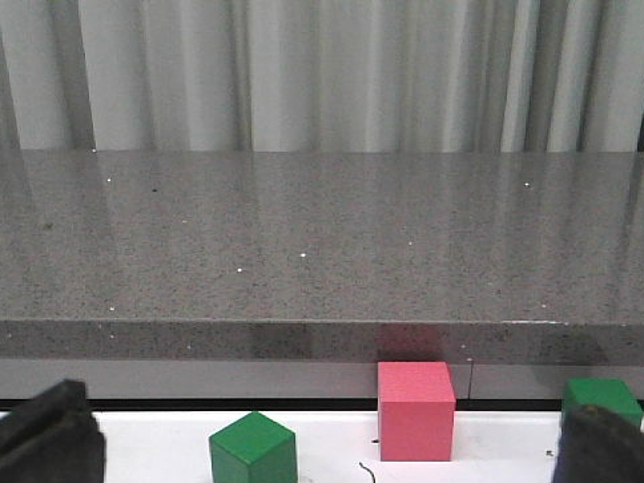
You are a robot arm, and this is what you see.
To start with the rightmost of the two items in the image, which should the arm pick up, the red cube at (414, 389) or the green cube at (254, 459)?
The red cube.
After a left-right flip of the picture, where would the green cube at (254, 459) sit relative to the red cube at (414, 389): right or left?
Right.
